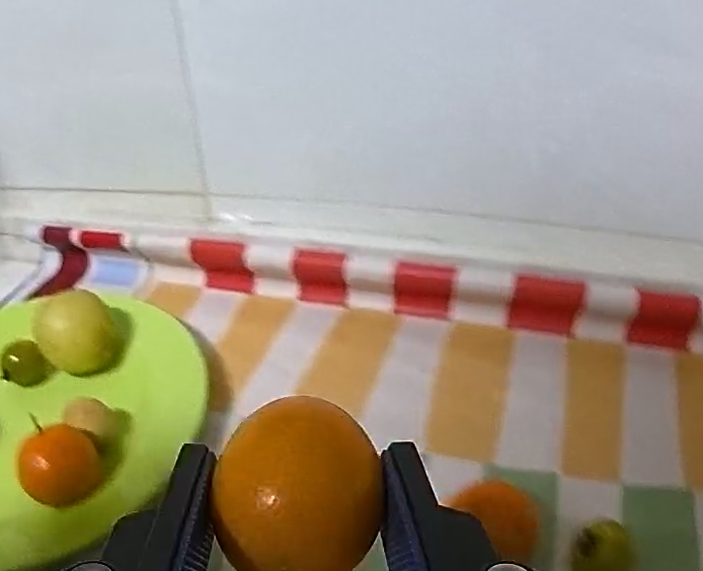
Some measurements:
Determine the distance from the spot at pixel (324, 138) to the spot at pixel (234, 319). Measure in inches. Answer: I get 5.1 inches.
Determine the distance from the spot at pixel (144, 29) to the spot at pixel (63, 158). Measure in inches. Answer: I get 5.2 inches.
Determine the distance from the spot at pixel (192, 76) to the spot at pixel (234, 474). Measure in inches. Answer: I get 12.5 inches.
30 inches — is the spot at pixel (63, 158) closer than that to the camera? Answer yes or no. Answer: Yes
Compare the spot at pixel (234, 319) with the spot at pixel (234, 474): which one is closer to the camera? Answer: It's the spot at pixel (234, 474).
